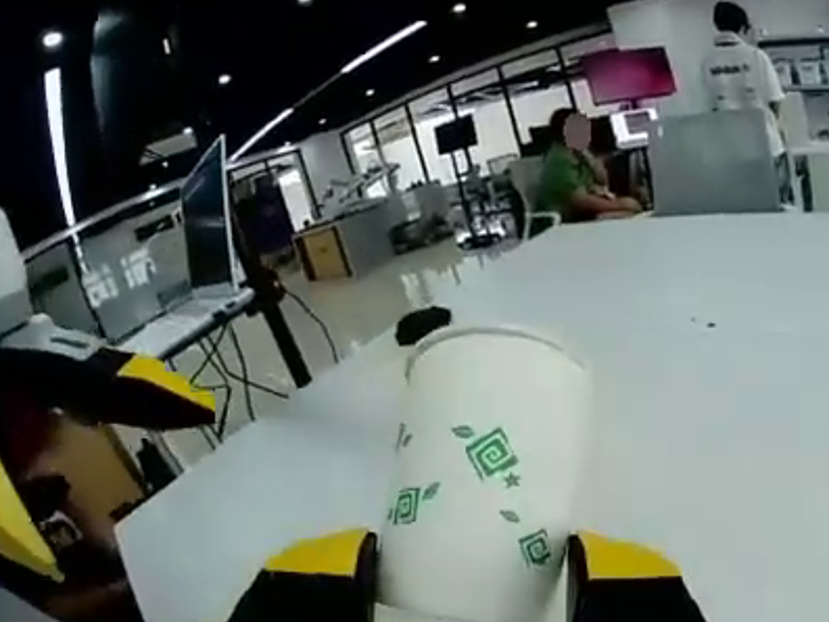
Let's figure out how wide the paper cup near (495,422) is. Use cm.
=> 5.2 cm.
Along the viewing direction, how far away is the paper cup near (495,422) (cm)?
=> 11.7 cm.
